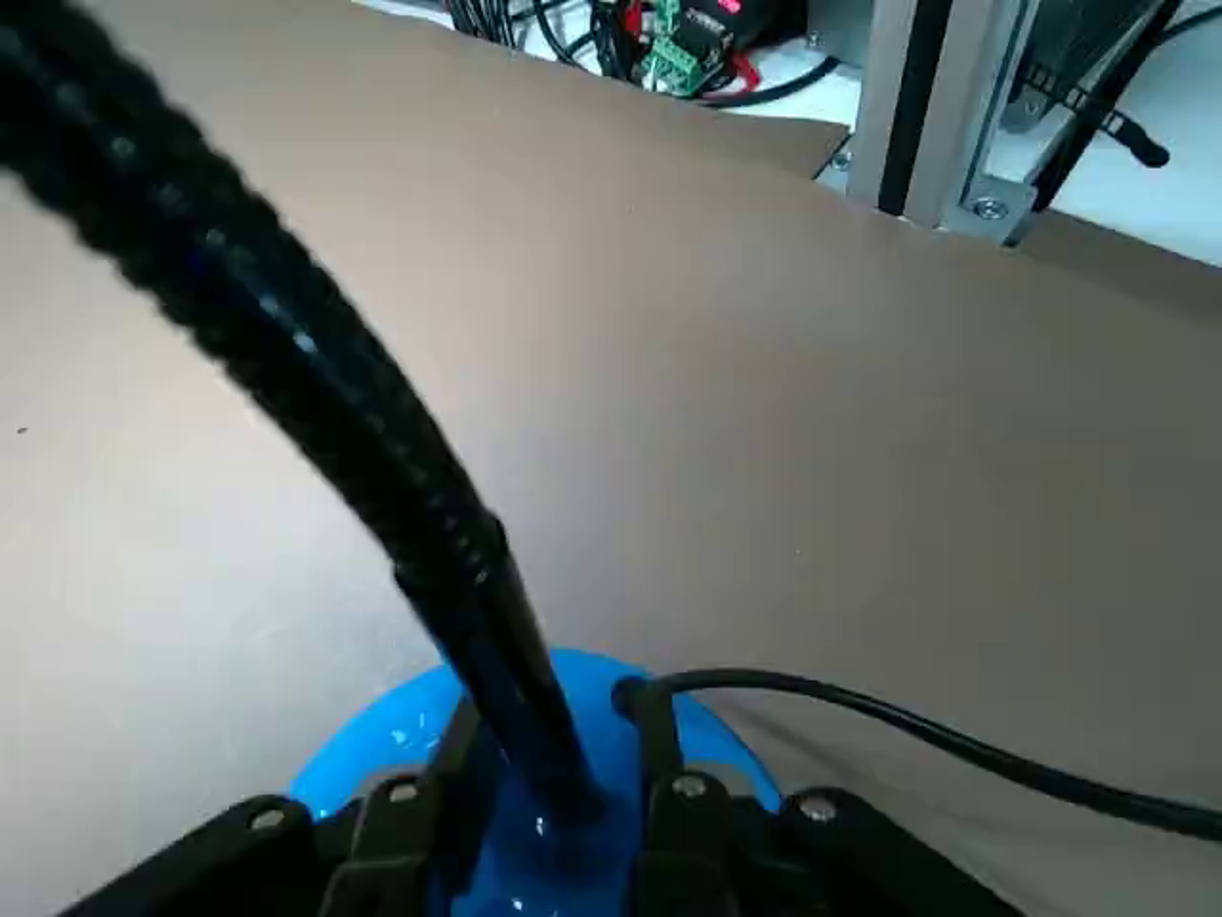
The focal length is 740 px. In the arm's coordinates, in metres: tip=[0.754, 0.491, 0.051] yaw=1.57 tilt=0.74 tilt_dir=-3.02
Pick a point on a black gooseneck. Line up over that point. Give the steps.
Black gooseneck: at (501, 640)
Going straight down, the gripper lands at: (573, 720)
Error right in the image ~ 0.006 m (measured in the arm's xy plane; from this camera angle, the point appears left of the landing spot)
Error up in the image ~ -0.014 m (measured in the arm's xy plane; from this camera angle, the point appears above the landing spot)
Image right, in the arm's axes = (cos(yaw), sin(yaw)) = (cos(1.57), sin(1.57)) = (0.001, 1.000)
Image up, in the arm's axes = (-sin(yaw), cos(yaw)) = (-1.000, 0.001)
Move = error right * image right + error up * image up = 0.006 * (0.001, 1.000) + (-0.014) * (-1.000, 0.001) = (0.014, 0.006) m
Target = tip + move = (0.754, 0.491) + (0.014, 0.006) = (0.768, 0.497) m
Distance to move = sqrt(0.014**2 + 0.006**2) = 0.015 m
Lined up already (within 0.02 m)? 0.015 < 0.02, so yes
